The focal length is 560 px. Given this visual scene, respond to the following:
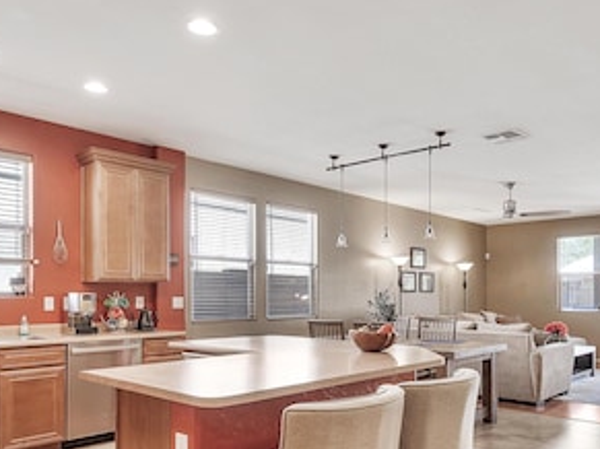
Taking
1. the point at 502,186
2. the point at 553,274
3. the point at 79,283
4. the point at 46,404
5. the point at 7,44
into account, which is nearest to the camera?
the point at 7,44

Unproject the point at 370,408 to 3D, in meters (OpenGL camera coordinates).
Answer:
(0.23, -0.60, -1.71)

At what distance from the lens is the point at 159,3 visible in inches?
126

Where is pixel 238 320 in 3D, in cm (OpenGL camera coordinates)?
(-70, -118, -667)

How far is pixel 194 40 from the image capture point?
3614mm

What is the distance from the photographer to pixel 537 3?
2952mm

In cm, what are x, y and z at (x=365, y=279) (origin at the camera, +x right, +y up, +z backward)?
(106, -88, -849)

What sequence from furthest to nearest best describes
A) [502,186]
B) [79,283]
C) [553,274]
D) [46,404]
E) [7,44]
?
1. [553,274]
2. [502,186]
3. [79,283]
4. [46,404]
5. [7,44]

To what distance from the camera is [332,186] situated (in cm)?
790

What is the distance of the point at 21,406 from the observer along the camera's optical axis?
14.4 feet

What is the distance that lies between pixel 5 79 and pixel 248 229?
3168mm

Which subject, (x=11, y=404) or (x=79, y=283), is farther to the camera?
(x=79, y=283)

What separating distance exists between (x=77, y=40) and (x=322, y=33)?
1475 millimetres

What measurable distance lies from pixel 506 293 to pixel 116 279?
8.31 meters

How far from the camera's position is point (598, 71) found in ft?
12.2

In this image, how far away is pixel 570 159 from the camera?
6.02 metres

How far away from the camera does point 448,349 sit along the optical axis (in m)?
4.59

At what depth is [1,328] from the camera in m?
4.87

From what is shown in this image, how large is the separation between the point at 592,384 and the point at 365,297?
3501 millimetres

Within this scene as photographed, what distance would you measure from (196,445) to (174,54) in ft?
8.64

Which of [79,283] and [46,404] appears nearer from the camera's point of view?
[46,404]

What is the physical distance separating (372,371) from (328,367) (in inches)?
9.7

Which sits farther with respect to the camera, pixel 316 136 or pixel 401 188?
pixel 401 188
